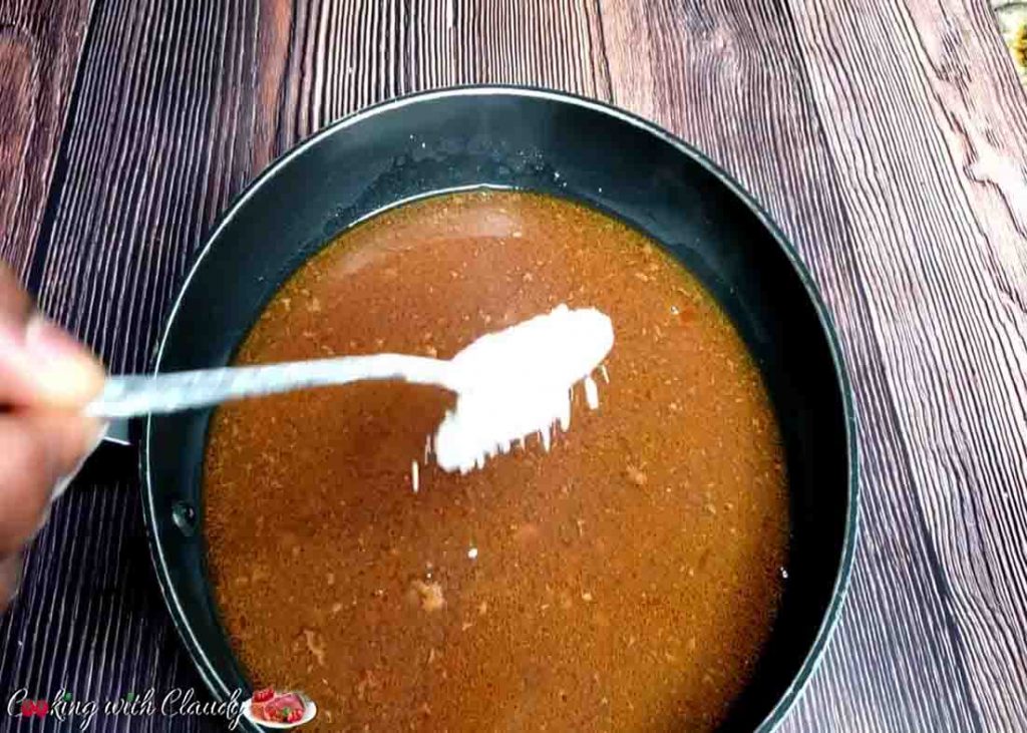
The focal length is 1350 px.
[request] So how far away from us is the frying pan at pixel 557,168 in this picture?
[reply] 523 millimetres, roughly.
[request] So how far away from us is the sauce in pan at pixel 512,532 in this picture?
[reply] 469 millimetres, roughly.
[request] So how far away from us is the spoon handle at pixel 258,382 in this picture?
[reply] 418 millimetres, roughly.
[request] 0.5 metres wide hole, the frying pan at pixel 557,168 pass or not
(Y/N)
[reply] Y.
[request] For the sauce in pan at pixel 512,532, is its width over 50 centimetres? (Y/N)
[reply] N.
